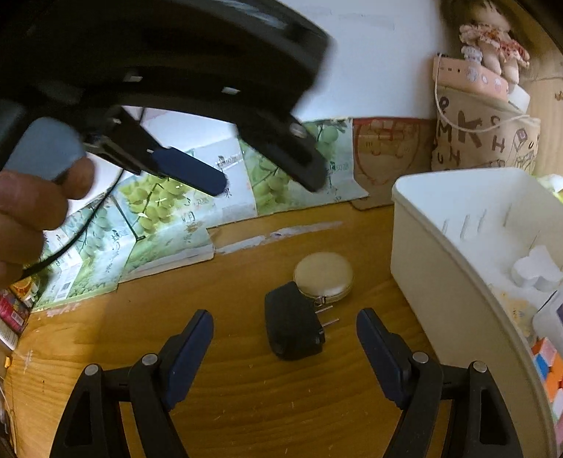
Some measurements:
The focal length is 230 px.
* **the round beige compact seen at (323, 276) depth beyond the black plug adapter seen at (293, 327):** 4.2 cm
* **viewer distance to the surface at (116, 225):** 29.7 cm
* **distance from camera to the surface at (218, 421):** 11.1 cm
* **distance camera to the surface at (448, 208):** 17.2 cm
